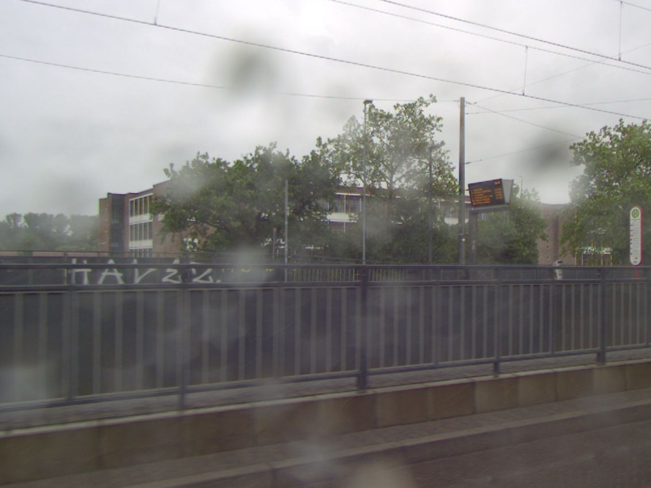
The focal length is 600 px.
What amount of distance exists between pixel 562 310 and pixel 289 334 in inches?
115

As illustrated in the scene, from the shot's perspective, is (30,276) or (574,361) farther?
(30,276)

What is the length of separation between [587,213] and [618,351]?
39709 mm

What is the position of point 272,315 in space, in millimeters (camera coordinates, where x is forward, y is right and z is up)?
(4465, -381, -502)

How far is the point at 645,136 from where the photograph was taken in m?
40.4

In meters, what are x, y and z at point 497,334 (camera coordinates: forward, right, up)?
(5.47, 1.60, -0.81)

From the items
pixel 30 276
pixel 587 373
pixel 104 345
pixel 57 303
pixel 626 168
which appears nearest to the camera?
pixel 104 345

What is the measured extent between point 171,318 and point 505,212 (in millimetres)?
40405

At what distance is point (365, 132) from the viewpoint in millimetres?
36349

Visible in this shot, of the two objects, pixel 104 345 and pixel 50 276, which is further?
pixel 50 276

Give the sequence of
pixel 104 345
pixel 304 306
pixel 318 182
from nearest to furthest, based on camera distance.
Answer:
pixel 104 345 < pixel 304 306 < pixel 318 182

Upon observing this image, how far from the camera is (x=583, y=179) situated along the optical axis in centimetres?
4682

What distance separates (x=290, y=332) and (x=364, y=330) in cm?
67

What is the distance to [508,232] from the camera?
4015cm

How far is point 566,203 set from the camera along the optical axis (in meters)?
45.6

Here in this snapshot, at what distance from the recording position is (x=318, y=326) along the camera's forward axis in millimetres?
4721

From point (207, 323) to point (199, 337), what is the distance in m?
0.11

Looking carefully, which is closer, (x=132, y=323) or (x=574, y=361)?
(x=132, y=323)

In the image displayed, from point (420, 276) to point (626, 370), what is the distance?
13.4 metres

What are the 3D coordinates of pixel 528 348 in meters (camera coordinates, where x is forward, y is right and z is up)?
(5.61, 1.95, -0.96)

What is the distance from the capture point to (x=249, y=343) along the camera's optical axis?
4.43 m

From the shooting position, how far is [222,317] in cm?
435

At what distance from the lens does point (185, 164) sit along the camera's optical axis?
113 feet
